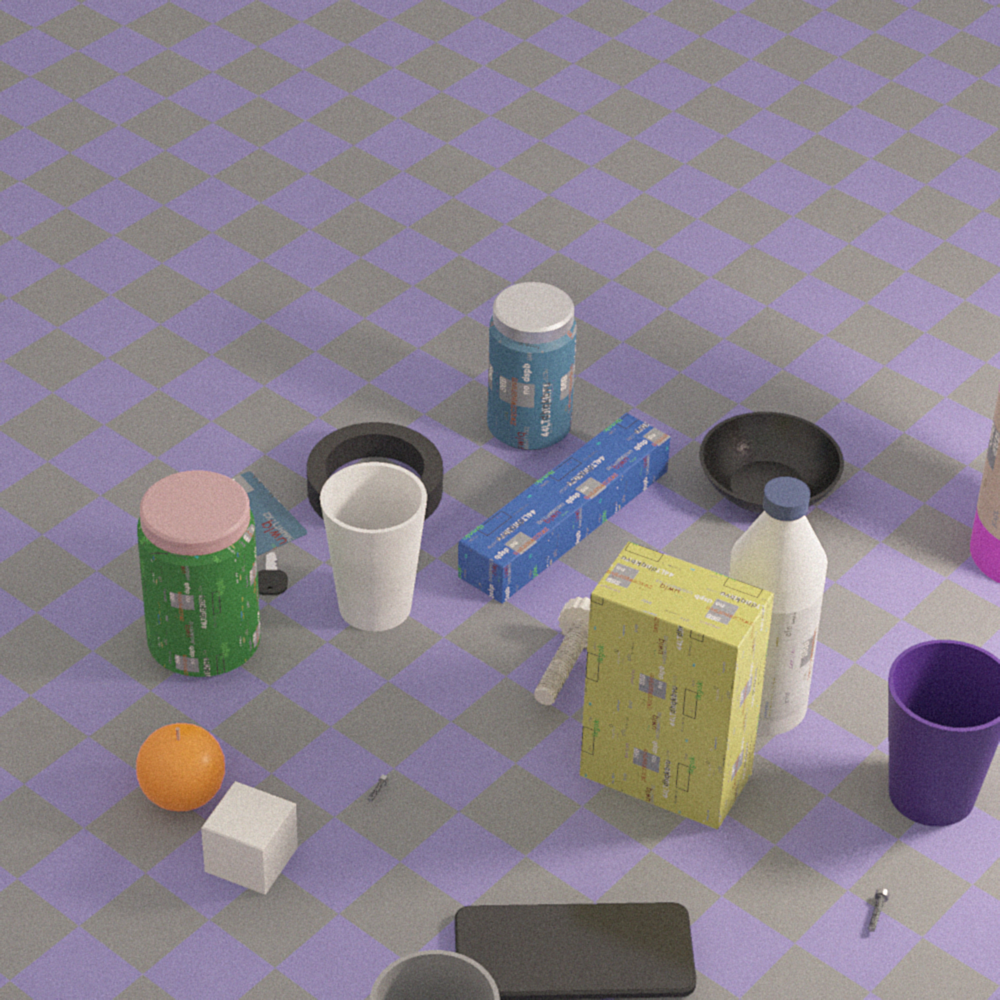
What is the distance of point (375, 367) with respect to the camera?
7.181 ft

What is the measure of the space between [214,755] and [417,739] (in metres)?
0.154

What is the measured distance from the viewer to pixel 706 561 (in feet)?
6.642

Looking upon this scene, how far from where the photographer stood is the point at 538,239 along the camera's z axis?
91.51 inches

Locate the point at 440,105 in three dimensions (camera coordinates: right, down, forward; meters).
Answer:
(-0.055, -0.362, 2.476)

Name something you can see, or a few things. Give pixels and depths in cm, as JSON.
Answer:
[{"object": "box", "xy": [673, 683], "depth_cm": 175.8}, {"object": "bottle", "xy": [797, 591], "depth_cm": 180.1}]

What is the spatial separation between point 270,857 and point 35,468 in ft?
1.526

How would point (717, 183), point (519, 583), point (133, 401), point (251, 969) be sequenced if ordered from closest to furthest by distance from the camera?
point (251, 969)
point (519, 583)
point (133, 401)
point (717, 183)

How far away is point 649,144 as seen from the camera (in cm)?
243.6

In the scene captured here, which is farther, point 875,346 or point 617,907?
point 875,346

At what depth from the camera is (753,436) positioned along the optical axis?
2.108 meters

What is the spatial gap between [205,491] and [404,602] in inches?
7.00

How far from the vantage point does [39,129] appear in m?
2.433

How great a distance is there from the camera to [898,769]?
5.945 feet

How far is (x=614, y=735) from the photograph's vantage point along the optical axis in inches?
71.51

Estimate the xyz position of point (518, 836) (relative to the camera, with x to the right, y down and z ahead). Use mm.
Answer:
(12, 227, 1817)

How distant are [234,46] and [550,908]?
1.084 m

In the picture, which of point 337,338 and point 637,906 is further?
point 337,338
